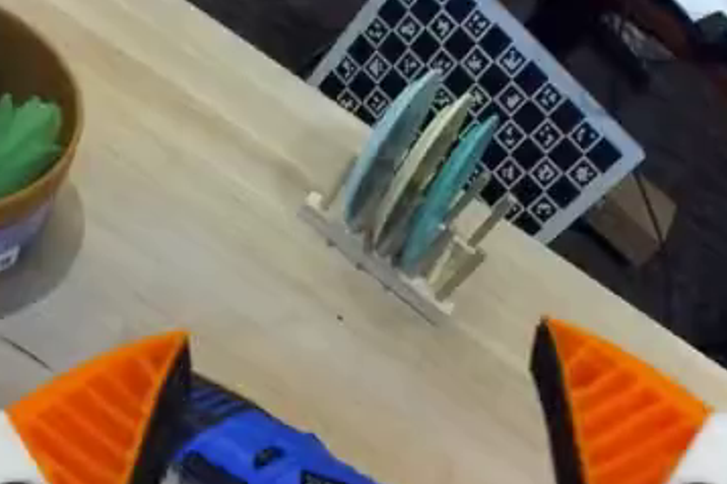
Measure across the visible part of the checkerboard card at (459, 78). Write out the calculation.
True span ≈ 61.8 cm
Edge pixels: (364, 5), (603, 190)
Span in the image = √((603 − 364)² + (190 − 5)²) = 302 px
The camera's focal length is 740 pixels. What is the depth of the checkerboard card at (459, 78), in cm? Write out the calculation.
Depth = focal length × true span / span in the image = 740 × 61.8 / 302 = 151.4 cm
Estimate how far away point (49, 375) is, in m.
0.390
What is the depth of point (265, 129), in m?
0.549
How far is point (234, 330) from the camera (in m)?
0.451
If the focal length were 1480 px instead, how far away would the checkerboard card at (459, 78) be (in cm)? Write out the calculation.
Depth = focal length × true span / span in the image = 1480 × 61.8 / 302 = 302.9 cm
